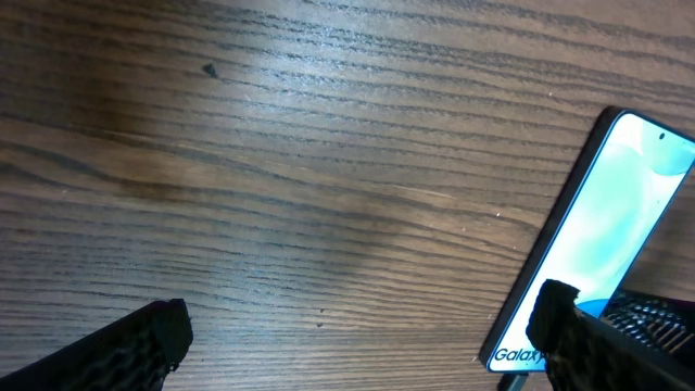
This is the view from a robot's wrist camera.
Is the phone less than 13 centimetres away from the gripper tips or not?
=> No
